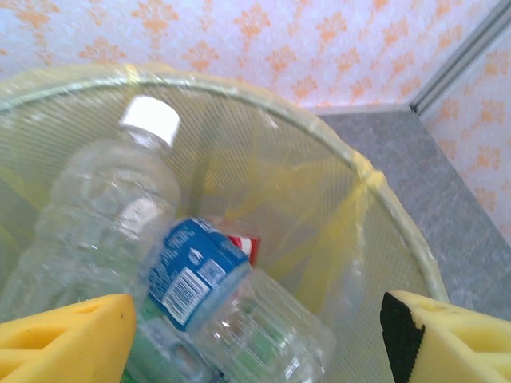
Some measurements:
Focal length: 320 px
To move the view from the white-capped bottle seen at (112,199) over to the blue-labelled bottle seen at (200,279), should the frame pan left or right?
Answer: right
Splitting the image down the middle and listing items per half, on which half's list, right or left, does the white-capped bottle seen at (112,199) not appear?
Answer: right
